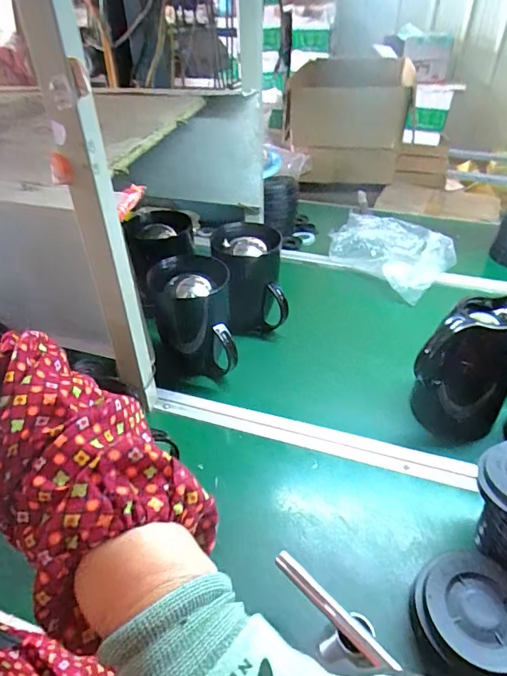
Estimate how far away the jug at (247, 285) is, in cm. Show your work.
Opposite edges: (244, 221), (256, 334)
Actual span ≈ 21.8 cm
Span in the image = √((256 − 244)² + (334 − 221)²) = 114 px
Focal length ≈ 450 px
Distance = focal length × actual span ÷ span in the image = 450 × 21.8 ÷ 114 = 86.1 cm
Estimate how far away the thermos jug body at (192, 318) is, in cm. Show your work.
Opposite edges: (185, 254), (198, 376)
Actual span ≈ 20.7 cm
Span in the image = √((198 − 185)² + (376 − 254)²) = 123 px
Distance = focal length × actual span ÷ span in the image = 450 × 20.7 ÷ 123 = 75.7 cm
